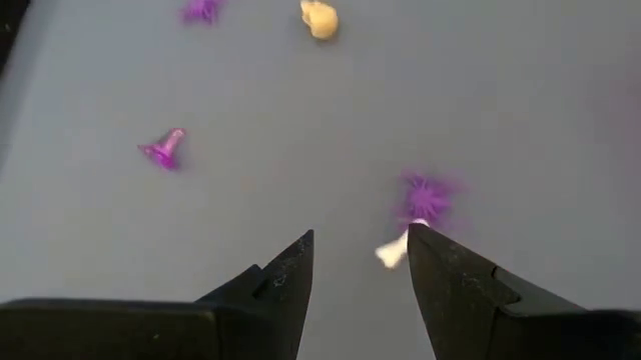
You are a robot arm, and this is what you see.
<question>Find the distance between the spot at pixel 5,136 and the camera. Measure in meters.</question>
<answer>About 0.202 meters</answer>
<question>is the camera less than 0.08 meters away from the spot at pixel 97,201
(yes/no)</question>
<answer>No</answer>
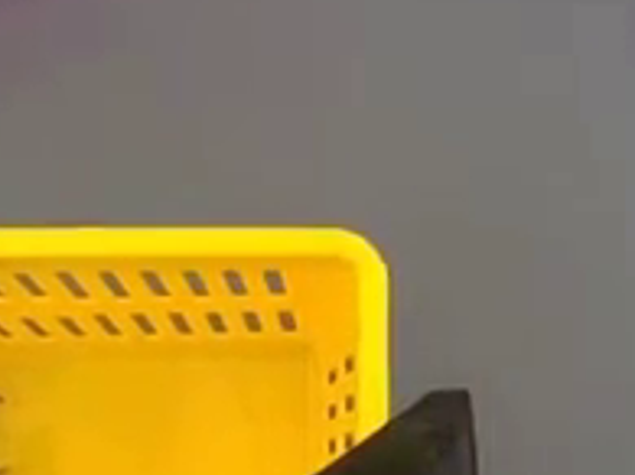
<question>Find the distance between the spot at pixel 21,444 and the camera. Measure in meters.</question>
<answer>About 0.236 meters</answer>
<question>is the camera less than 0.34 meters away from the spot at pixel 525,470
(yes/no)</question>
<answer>Yes</answer>
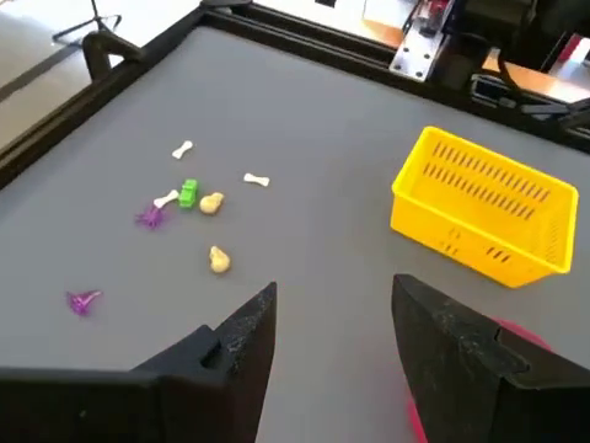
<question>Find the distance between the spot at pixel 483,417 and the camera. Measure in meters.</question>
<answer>About 0.062 meters</answer>
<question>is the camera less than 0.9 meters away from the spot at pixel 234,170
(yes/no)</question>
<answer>Yes</answer>
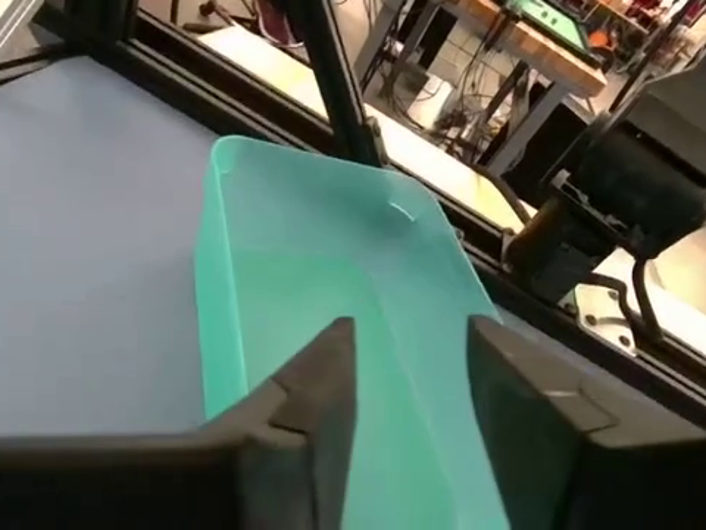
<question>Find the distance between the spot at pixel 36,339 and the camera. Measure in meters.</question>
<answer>About 0.189 meters</answer>
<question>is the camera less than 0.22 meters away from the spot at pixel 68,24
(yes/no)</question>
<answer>No</answer>
